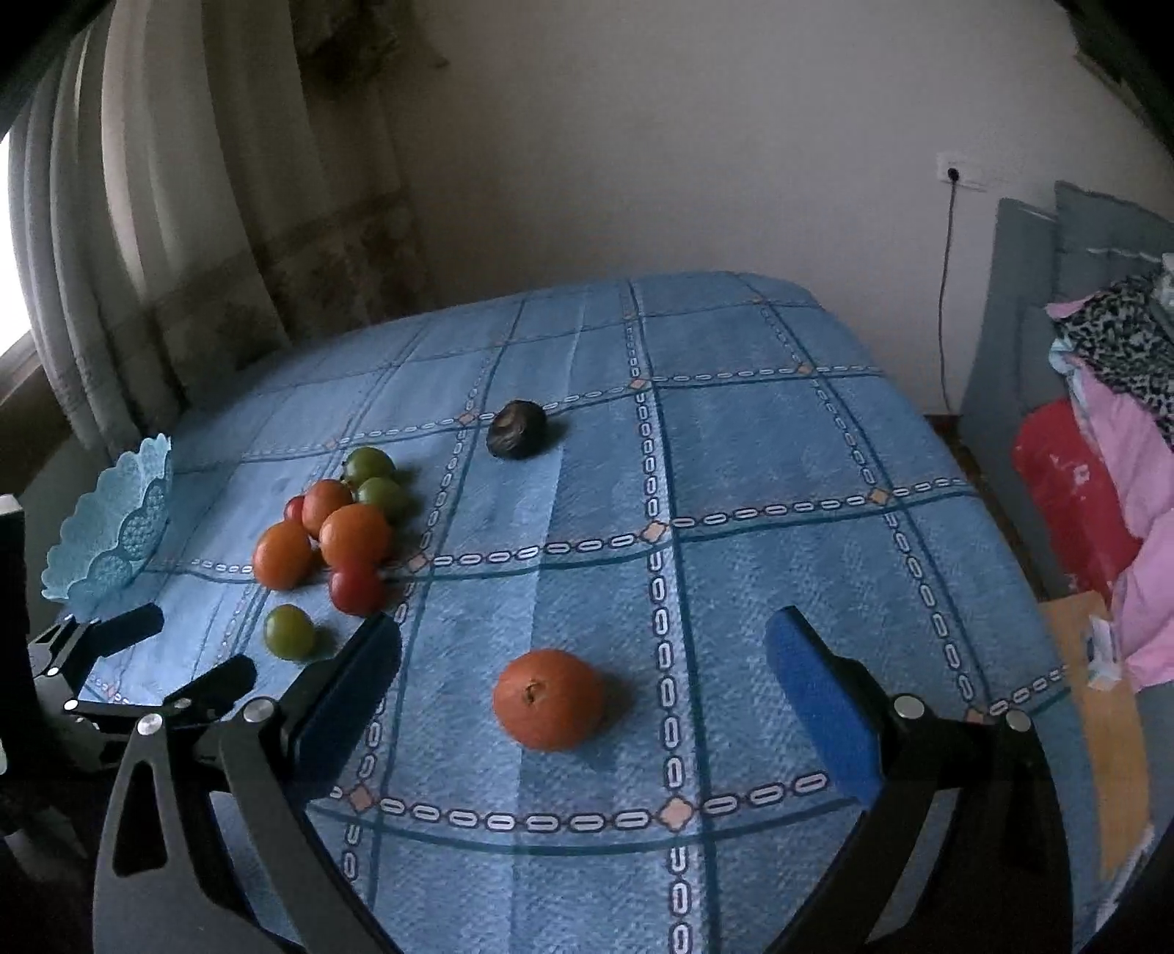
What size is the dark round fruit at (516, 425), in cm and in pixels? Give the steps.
Physical size ≈ 3.7 cm
Opposite edges: (516, 400), (516, 458)
Apparent size = 458 - 400 = 58 px
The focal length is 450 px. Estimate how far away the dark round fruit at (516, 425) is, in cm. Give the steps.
Distance from the camera = focal length × physical size / apparent size = 450 × 3.7 / 58 = 28.7 cm
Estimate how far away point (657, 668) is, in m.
0.166
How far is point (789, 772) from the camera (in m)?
0.121
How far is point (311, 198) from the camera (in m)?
0.621
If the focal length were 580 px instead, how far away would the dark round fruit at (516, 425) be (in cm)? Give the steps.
Distance from the camera = focal length × physical size / apparent size = 580 × 3.7 / 58 = 37.0 cm
